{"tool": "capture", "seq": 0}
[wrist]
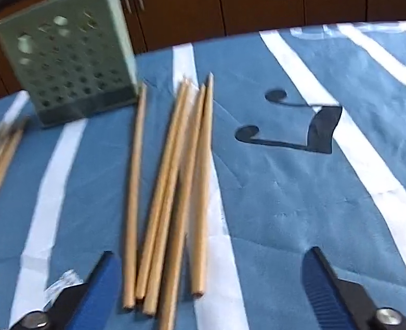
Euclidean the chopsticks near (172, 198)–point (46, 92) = 8.0 inches
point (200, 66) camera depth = 15.6 inches
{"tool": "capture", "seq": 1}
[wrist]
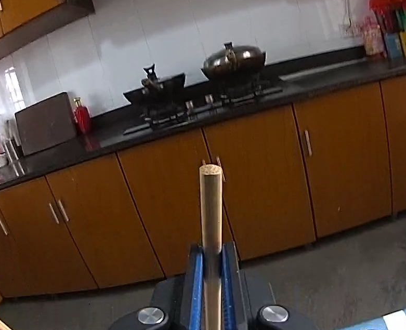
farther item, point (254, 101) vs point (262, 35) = Point (262, 35)
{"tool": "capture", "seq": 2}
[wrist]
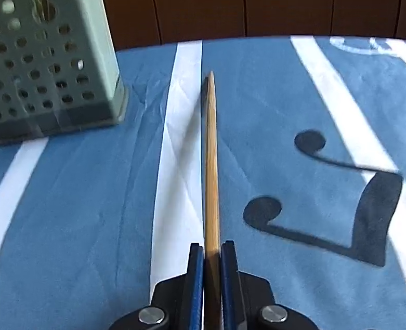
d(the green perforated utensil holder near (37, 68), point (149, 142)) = 4.1 inches
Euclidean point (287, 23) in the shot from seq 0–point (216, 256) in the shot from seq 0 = 60.2 inches
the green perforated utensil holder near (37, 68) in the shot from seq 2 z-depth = 8.3 inches
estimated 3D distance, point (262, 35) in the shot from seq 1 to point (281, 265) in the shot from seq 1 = 48.9 inches
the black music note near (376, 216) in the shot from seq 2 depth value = 6.5 inches
